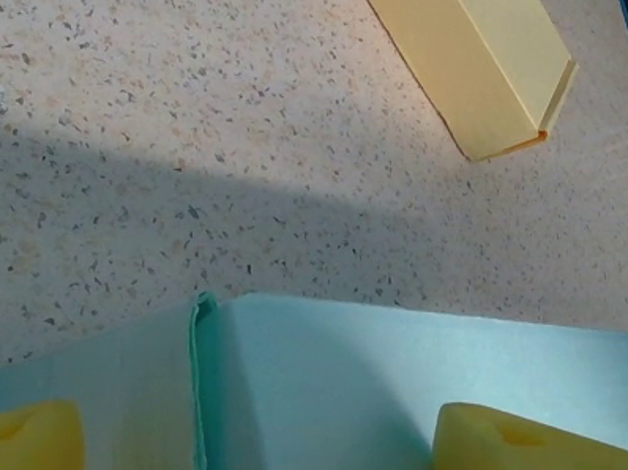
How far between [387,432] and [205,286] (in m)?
0.124

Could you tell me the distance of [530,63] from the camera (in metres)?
0.349

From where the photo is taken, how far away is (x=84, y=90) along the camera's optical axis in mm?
192

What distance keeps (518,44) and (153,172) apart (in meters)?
0.233

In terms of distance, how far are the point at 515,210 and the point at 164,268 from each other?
0.824ft

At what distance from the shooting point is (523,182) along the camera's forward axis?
1.311 ft

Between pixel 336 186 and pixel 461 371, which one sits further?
pixel 336 186

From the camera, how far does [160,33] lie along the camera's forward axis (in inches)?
8.65

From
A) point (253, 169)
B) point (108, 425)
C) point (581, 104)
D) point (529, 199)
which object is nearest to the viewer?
point (108, 425)

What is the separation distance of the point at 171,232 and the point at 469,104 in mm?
199

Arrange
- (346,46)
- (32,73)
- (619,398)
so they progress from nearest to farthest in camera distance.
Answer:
(619,398) < (32,73) < (346,46)

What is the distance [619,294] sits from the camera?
460 mm

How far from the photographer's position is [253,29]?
0.845 feet

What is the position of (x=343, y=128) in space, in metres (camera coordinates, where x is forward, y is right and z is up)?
(0.284, 0.013, 0.049)

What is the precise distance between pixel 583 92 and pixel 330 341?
499 millimetres

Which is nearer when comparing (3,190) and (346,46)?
(3,190)

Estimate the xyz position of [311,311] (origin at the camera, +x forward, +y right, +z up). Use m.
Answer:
(0.096, -0.001, -0.012)

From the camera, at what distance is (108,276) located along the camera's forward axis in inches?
7.16

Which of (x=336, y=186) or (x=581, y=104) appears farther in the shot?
(x=581, y=104)

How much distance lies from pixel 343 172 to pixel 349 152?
0.041ft

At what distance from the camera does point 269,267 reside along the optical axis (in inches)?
9.04

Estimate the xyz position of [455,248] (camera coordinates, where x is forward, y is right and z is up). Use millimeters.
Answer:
(325, 71, -7)

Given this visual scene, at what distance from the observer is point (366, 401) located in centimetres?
9.3
